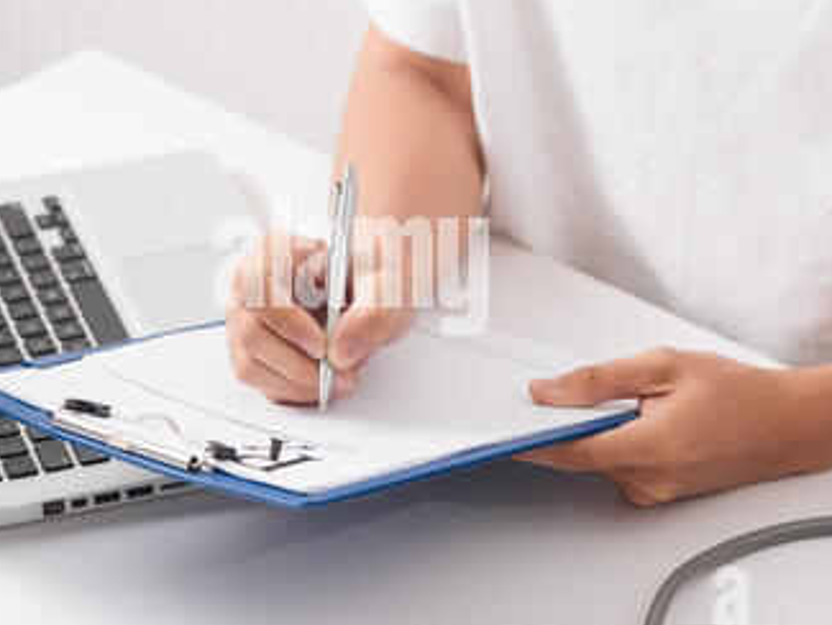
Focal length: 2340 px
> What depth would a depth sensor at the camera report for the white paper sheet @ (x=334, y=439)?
118.1 cm
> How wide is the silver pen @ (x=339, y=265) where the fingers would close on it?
1.1 cm
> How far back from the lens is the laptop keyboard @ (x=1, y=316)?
133.3 cm
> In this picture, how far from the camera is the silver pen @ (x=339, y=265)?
122.8 cm
